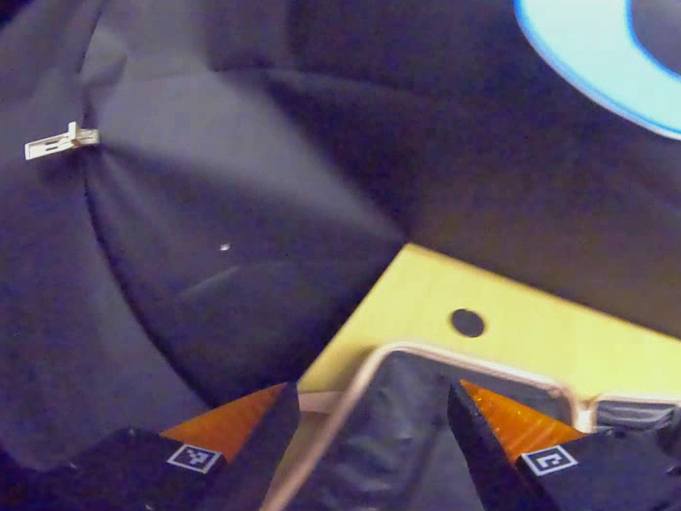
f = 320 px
Q1. Relative to the camera, is point (412, 89) farther off than point (537, 328)?
(a) Yes
(b) No
A1. b

Q2. Relative to the camera, is point (594, 261) farther off than point (587, 309)?
(a) No
(b) Yes
A2. a

Q3. Relative to the camera, is point (340, 41) farther off than point (486, 276)?
(a) No
(b) Yes
A3. a

Q4. What depth would a depth sensor at the camera report for point (336, 189)?
(a) 0.07 metres
(b) 0.23 metres
(c) 0.13 metres
(d) 0.41 metres
A4. d

Q5. How far from point (594, 261) is point (587, 309)?
(a) 0.12 metres
(b) 0.25 metres
(c) 0.06 metres
(d) 0.51 metres
A5. a

Q6. In the actual world, point (412, 89) is how far from point (537, 328)?
(a) 0.18 metres
(b) 0.79 metres
(c) 0.37 metres
(d) 0.08 metres
A6. c

